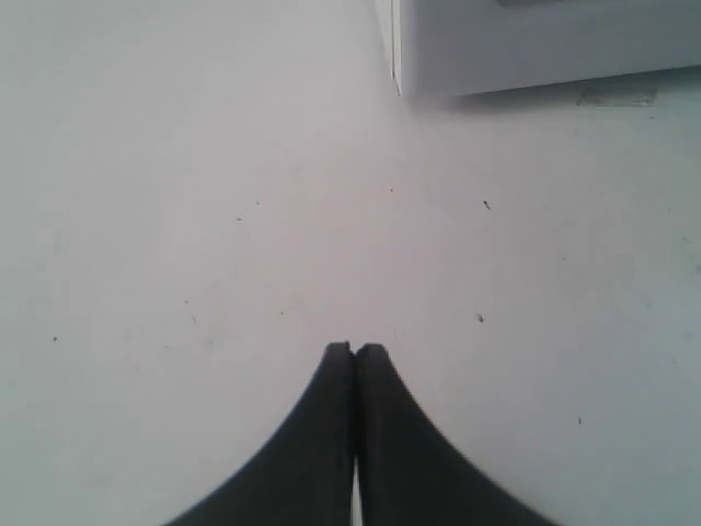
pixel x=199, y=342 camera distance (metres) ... 0.261
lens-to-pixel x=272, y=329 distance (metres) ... 0.263
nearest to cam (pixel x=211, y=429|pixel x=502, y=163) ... pixel x=211, y=429
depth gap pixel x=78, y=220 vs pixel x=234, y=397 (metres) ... 0.090
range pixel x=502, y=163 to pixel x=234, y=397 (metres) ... 0.210
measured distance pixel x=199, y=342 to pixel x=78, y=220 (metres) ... 0.130
